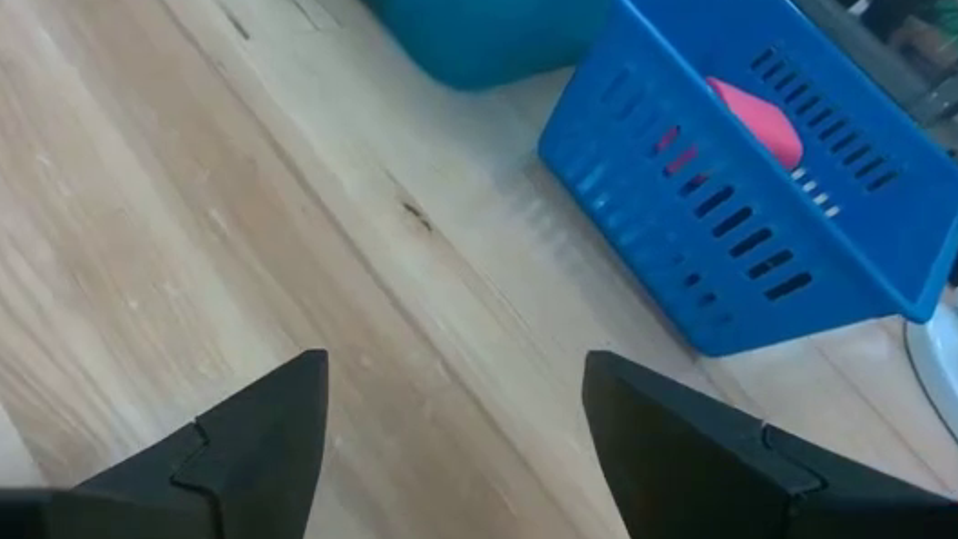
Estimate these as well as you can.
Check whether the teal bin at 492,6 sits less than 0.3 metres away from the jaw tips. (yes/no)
yes

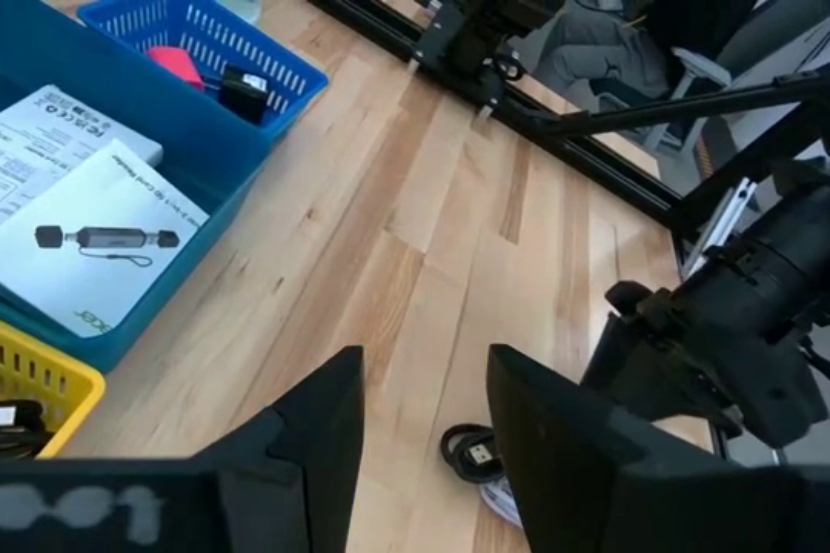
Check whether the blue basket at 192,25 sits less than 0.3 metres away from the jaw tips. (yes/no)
no

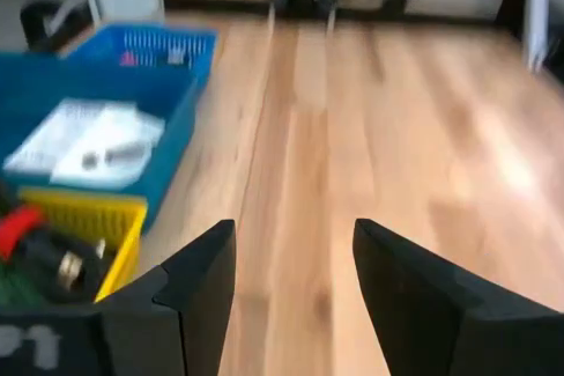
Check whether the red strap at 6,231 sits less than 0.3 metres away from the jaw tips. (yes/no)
yes

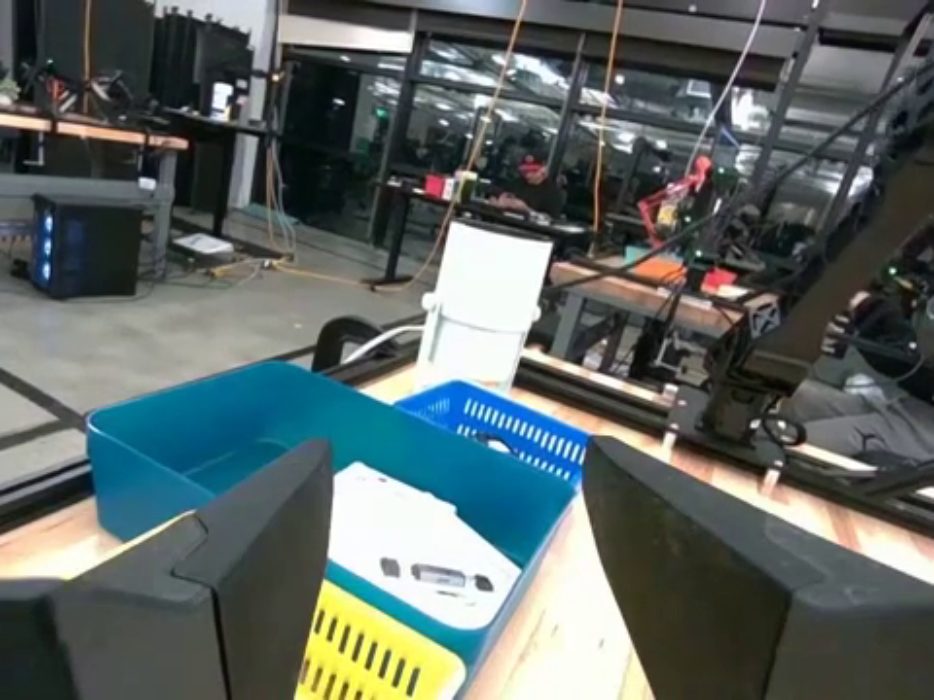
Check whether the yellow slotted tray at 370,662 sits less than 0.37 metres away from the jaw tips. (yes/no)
yes

